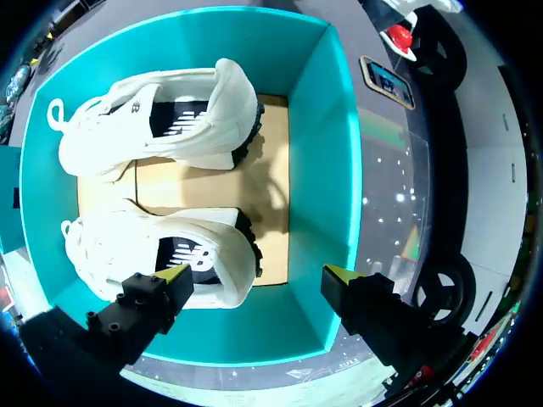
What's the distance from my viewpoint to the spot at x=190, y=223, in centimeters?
14.9 centimeters
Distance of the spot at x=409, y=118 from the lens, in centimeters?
27.3 centimeters
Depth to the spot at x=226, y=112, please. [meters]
0.108 meters
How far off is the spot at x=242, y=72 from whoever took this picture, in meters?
0.098 meters
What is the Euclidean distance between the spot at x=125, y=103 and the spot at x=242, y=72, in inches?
4.4 inches
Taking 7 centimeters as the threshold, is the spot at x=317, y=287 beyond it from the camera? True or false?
True
